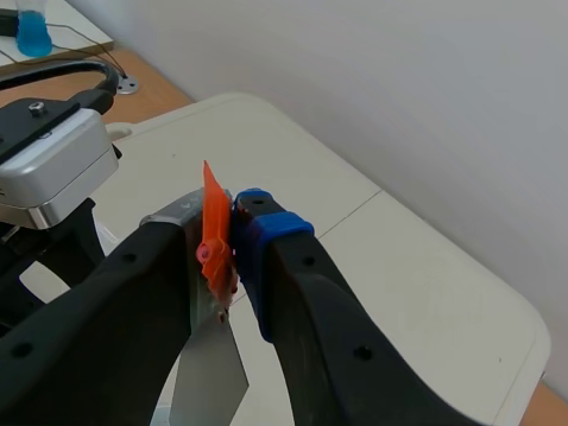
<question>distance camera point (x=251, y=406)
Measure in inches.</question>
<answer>From the lens, point (x=251, y=406) is about 15.7 inches away.</answer>
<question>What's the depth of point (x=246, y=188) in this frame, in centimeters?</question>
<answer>Point (x=246, y=188) has a depth from the camera of 57.1 centimeters.</answer>
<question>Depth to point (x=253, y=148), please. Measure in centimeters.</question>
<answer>Point (x=253, y=148) appears at a camera distance of 62.5 centimeters.</answer>
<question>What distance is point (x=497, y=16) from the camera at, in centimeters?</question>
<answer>In this image, the depth of point (x=497, y=16) is roughly 56.7 centimeters.</answer>
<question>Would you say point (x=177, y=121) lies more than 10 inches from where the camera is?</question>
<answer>Yes.</answer>
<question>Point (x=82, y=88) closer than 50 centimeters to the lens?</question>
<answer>No.</answer>
